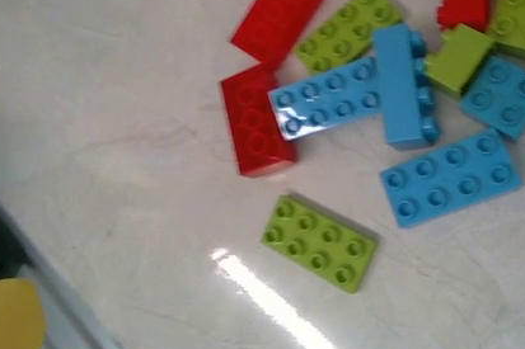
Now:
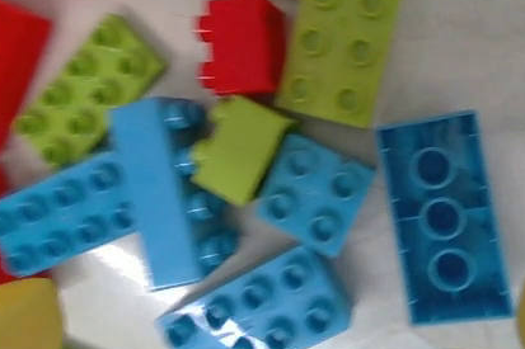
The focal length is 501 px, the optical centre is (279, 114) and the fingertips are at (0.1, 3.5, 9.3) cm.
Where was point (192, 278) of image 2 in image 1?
[414, 136]
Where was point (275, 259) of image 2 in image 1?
[470, 137]
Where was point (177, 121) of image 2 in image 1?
[416, 40]
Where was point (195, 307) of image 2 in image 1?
[408, 164]
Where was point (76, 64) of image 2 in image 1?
[344, 11]
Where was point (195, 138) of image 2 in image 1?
[426, 53]
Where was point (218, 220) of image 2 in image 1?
[433, 111]
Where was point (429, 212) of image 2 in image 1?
out of view
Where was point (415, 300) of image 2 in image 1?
out of view
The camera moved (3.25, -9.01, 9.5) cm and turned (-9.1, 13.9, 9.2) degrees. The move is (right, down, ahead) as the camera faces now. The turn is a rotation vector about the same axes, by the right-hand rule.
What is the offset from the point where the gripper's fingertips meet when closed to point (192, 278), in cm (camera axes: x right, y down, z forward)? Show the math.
In image 1: (414, 136)
Lens distortion: small
Without the rotation = (414, 136) rotated by (9.1, -13.9, -9.2) degrees = (286, 45)
Parallax in y = 45 − 278 = -233 px
Pixels from centre = 45 − 114 = -69 px
Depth = (focal length × move down − pixels from centre × move ahead) / parallax = (501 × (-9.01) − (-69) × 9.5) / (-233) = (-4514.01 − (-655.5)) / (-233) = -3858.51 / (-233) = 16.6 cm
Right of the camera = (x − centre x) × depth / focal length = (192 − 279) × 16.6 / 501 = -2.9 cm
Down from the camera = (y − centre y) × depth / focal length = (278 − 114) × 16.6 / 501 = 5.4 cm
Offset = (right, down, depth) − fingertips = (-2.9, 5.4, 16.6) − (0.1, 3.5, 9.3) = (-3.0, 1.9, 7.3) cm
Is that point where the fingertips would close? no
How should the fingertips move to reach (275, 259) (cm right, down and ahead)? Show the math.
In image 1: (470, 137)
Lens distortion: small
Without the rotation = (470, 137) rotated by (9.1, -13.9, -9.2) degrees = (337, 38)
Parallax in y = 38 − 259 = -221 px
Pixels from centre = 38 − 114 = -76 px
Depth = (focal length × move down − pixels from centre × move ahead) / parallax = (501 × (-9.01) − (-76) × 9.5) / (-221) = (-4514.01 − (-722)) / (-221) = -3792.01 / (-221) = 17.2 cm
Right of the camera = (x − centre x) × depth / focal length = (275 − 279) × 17.2 / 501 = -0.1 cm
Down from the camera = (y − centre y) × depth / focal length = (259 − 114) × 17.2 / 501 = 5.0 cm
Offset = (right, down, depth) − fingertips = (-0.1, 5.0, 17.2) − (0.1, 3.5, 9.3) = (-0.2, 1.5, 7.9) cm
Is that point where the fingertips would close? no
